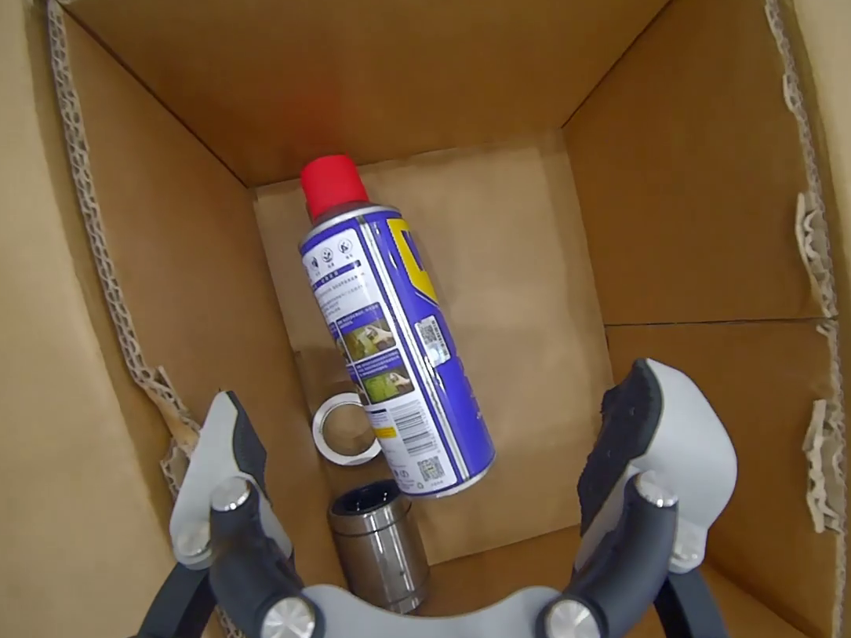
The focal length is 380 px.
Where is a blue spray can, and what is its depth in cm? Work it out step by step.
Location: (394, 340)
Endpoints: (321, 157), (452, 494)
Size in the image = sqrt((452 - 321)^2 + (494 - 157)^2) = 362 px
Physical size ≈ 19.4 cm
Distance from the camera = focal length * physical size / size in the image = 380 * 19.4 / 362 = 20.4 cm
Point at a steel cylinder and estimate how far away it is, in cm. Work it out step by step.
Location: (382, 544)
Endpoints: (340, 562), (420, 539)
Size in the image = sqrt((420 - 340)^2 + (562 - 539)^2) = 83 px
Physical size ≈ 4.9 cm
Distance from the camera = focal length * physical size / size in the image = 380 * 4.9 / 83 = 22.4 cm
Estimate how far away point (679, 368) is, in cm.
20.4
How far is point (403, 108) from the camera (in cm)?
19.2
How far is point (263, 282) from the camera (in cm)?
22.7
